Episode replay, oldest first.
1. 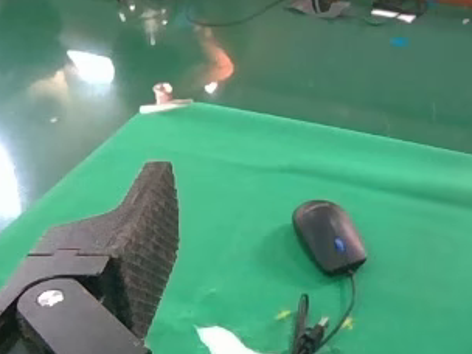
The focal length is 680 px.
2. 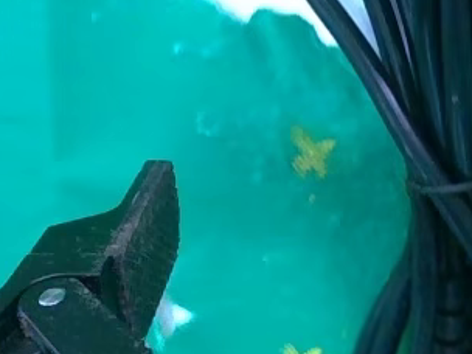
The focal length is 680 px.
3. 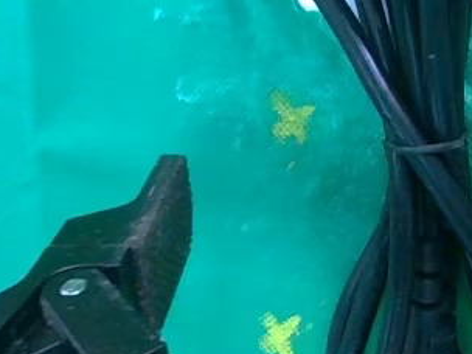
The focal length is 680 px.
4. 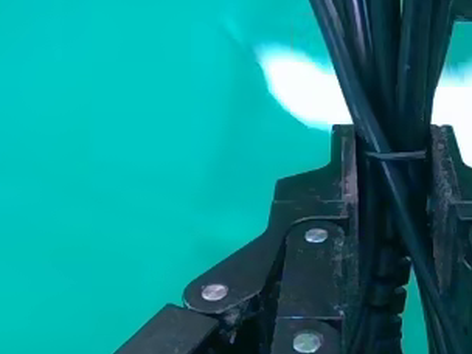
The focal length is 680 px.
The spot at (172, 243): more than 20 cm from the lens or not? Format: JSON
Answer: {"value": true}
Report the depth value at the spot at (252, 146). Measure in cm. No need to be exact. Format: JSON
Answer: {"value_cm": 29}
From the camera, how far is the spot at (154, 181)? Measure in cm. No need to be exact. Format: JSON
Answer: {"value_cm": 31}
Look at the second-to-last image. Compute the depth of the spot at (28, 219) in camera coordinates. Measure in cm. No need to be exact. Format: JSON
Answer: {"value_cm": 24}
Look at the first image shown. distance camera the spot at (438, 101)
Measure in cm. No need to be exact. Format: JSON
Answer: {"value_cm": 263}
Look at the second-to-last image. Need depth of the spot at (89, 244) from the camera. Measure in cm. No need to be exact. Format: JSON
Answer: {"value_cm": 13}
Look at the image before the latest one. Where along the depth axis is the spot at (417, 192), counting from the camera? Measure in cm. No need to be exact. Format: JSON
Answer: {"value_cm": 15}
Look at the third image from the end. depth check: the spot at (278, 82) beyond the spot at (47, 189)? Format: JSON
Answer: {"value": false}
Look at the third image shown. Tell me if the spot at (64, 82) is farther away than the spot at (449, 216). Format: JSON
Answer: {"value": true}
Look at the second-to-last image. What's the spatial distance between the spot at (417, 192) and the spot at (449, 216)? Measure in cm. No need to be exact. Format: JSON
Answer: {"value_cm": 1}
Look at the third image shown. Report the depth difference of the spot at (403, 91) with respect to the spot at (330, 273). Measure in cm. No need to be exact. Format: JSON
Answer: {"value_cm": -5}
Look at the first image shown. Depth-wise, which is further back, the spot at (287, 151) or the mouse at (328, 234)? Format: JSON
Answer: {"value": "spot at (287, 151)"}
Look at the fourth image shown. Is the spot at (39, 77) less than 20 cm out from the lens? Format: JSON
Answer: {"value": false}
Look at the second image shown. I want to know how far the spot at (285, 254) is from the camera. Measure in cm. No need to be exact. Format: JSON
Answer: {"value_cm": 20}
